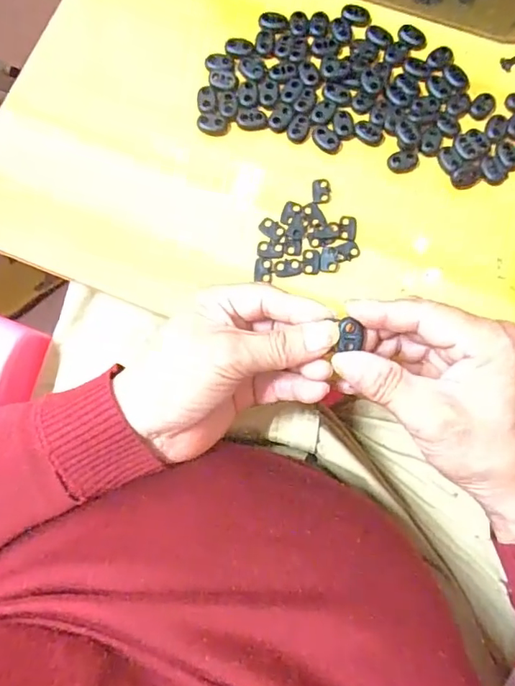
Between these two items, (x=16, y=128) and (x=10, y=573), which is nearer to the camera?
(x=10, y=573)

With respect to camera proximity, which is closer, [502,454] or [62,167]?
[502,454]

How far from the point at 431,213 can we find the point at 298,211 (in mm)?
93

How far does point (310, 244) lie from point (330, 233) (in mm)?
16

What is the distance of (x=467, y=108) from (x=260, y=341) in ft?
0.82

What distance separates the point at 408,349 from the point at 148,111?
25.2 cm

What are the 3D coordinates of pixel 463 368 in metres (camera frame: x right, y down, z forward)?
(0.103, 0.013, 0.254)

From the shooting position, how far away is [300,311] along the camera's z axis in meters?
0.29

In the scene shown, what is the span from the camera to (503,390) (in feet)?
0.81

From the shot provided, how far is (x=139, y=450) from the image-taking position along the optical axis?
27.2 cm

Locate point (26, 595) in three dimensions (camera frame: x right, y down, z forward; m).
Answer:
(-0.105, 0.115, 0.232)

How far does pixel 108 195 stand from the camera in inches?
14.81

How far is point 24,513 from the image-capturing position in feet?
0.88

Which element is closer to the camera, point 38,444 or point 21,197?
point 38,444

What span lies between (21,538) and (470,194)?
358mm

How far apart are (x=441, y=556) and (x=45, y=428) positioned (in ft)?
0.91

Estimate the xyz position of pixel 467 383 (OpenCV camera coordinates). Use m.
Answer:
(0.103, 0.020, 0.251)

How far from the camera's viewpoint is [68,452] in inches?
10.50

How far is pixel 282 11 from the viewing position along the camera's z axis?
0.39 meters

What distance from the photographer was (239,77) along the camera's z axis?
37.5 cm

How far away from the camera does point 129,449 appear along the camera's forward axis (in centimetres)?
27.0
